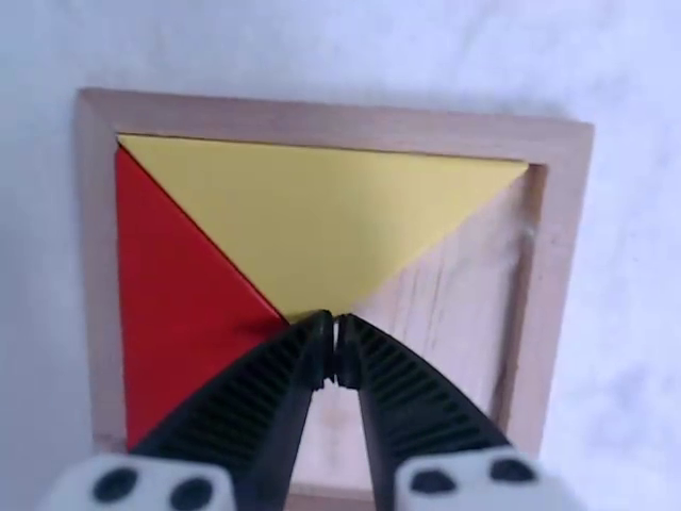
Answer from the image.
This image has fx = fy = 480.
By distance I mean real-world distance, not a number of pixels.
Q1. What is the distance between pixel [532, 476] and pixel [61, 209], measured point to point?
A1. roughly 13.6 centimeters

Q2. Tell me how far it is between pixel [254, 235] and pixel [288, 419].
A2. roughly 5.0 centimeters

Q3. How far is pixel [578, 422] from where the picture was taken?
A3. roughly 15.5 centimeters

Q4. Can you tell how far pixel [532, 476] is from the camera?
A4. roughly 7.5 centimeters

